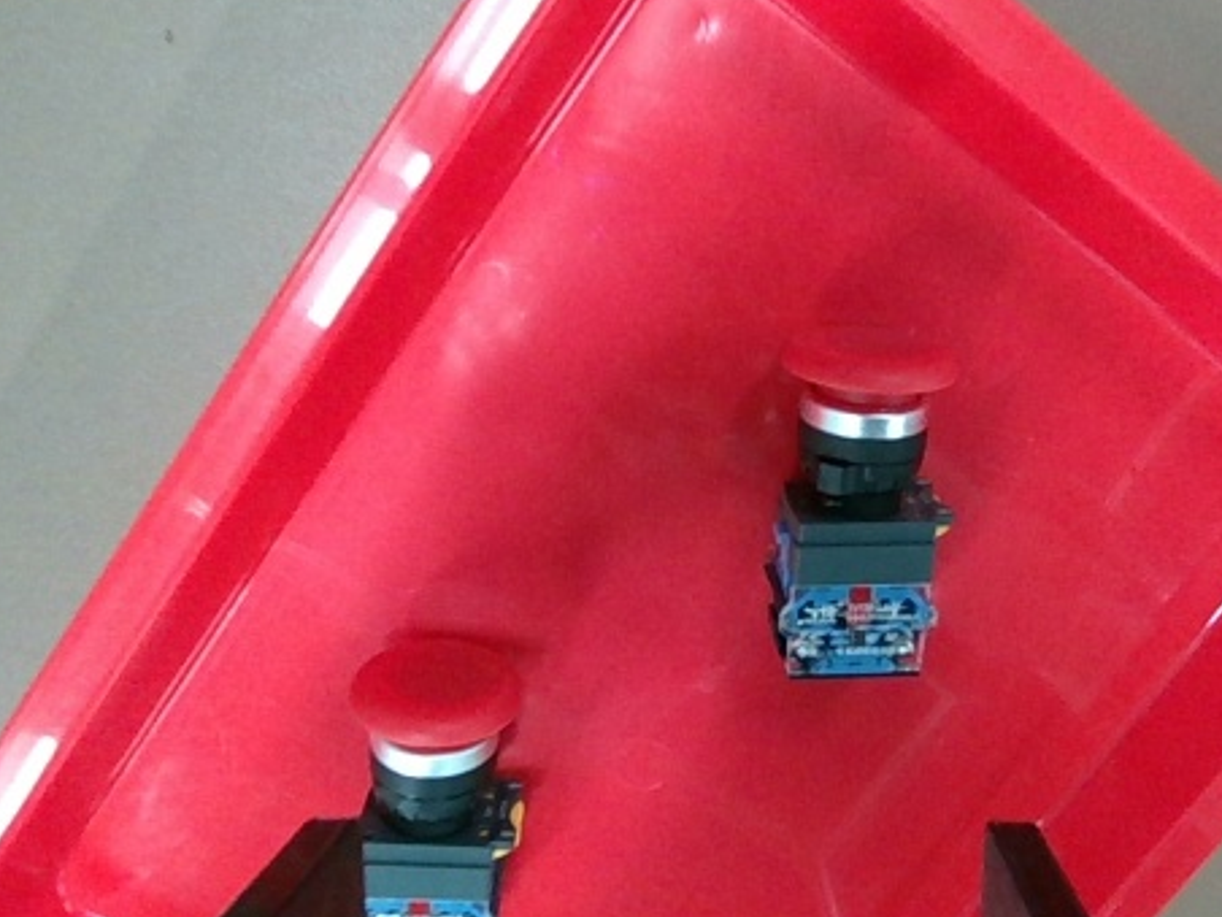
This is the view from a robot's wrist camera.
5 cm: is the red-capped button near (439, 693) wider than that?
no

